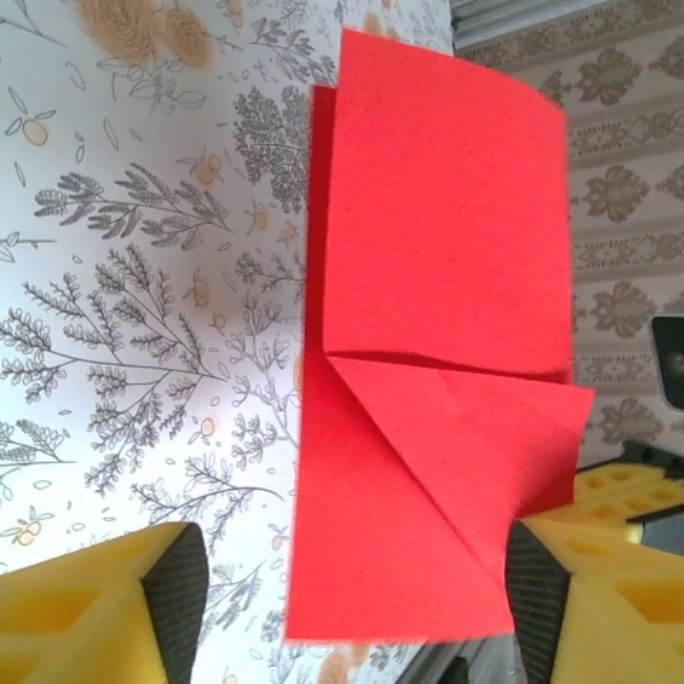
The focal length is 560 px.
Estimate the straight-line distance from the gripper tips to the red paper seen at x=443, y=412. Give it in inches. Round it. Answer in JSON. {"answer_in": 3}
